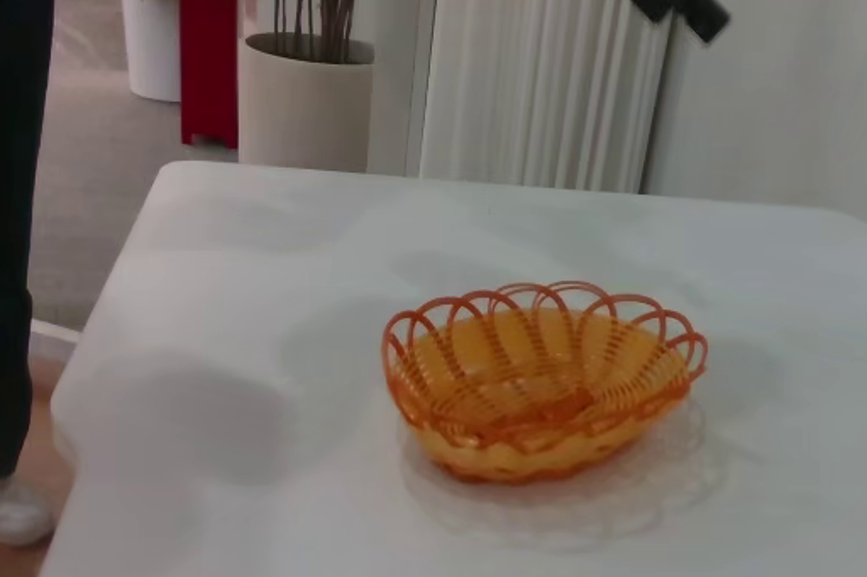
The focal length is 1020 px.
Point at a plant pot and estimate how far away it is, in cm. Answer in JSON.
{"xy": [298, 97], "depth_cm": 213.8}
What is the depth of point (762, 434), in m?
0.536
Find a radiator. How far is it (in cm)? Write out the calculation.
Pixel: (537, 63)
Edges: (432, 55), (661, 75)
Apparent size = √((661 − 432)² + (75 − 55)²) = 230 px
Actual size ≈ 37.9 cm
Distance from the camera = focal length × actual size ÷ apparent size = 1020 × 37.9 ÷ 230 = 168.1 cm
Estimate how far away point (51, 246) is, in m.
2.167
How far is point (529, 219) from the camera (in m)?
0.802
